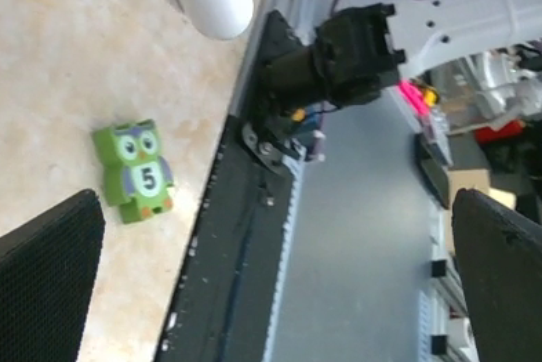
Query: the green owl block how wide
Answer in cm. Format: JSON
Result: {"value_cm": 5.0}
